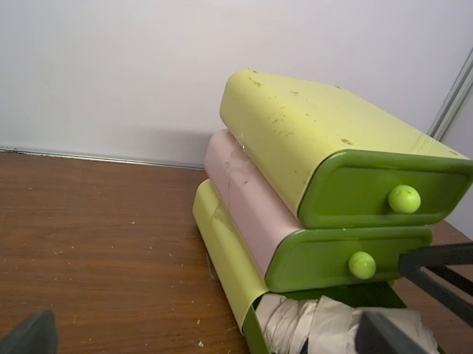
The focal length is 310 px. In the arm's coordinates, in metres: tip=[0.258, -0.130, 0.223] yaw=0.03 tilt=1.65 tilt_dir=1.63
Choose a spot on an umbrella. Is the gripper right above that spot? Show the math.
Umbrella: at (307, 326)
Where the gripper would land: below the image
Error right in the image ≈ 0.135 m
Error up in the image ≈ 0.133 m
Image right, in the arm's axes = (cos(yaw), sin(yaw)) = (cos(0.03), sin(0.03)) = (1.000, 0.030)
Image up, in the arm's axes = (-sin(yaw), cos(yaw)) = (-0.030, 1.000)
Move = error right * image right + error up * image up = 0.135 * (1.000, 0.030) + 0.133 * (-0.030, 1.000) = (0.131, 0.137) m
Goal = tip + move = (0.258, -0.130) + (0.131, 0.137) = (0.389, 0.007) m
Length of the move = sqrt(0.131^2 + 0.137^2) = 0.190 m
Lined up (within 0.02 m)? 0.190 >= 0.02, so no
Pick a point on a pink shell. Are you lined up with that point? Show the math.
Pink shell: at (244, 197)
Where the gripper would land: below the image
Error right in the image ≈ 0.068 m
Error up in the image ≈ 0.212 m
Image right, in the arm's axes = (cos(yaw), sin(yaw)) = (cos(0.03), sin(0.03)) = (1.000, 0.030)
Image up, in the arm's axes = (-sin(yaw), cos(yaw)) = (-0.030, 1.000)
Move = error right * image right + error up * image up = 0.068 * (1.000, 0.030) + 0.212 * (-0.030, 1.000) = (0.062, 0.214) m
Goal = tip + move = (0.258, -0.130) + (0.062, 0.214) = (0.320, 0.084) m
Length of the move = sqrt(0.062^2 + 0.214^2) = 0.223 m
Lined up (within 0.02 m)? 0.223 >= 0.02, so no
